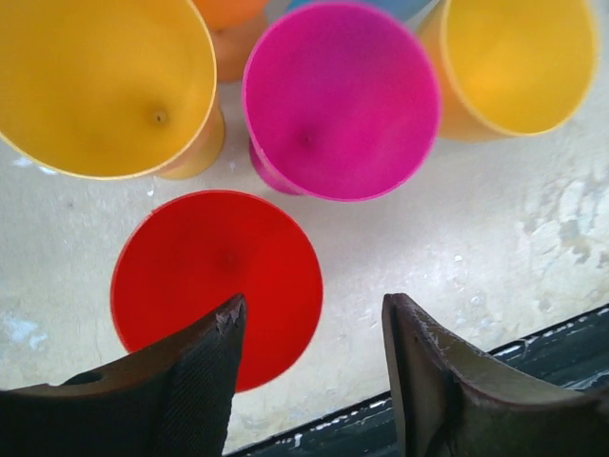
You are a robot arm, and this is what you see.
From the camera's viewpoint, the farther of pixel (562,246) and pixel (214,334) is pixel (562,246).
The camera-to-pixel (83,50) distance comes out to 19.5 cm.
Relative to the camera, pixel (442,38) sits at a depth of 17.1 cm.
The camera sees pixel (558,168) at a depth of 36.7 cm.
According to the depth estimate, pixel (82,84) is 20.7 cm from the camera.
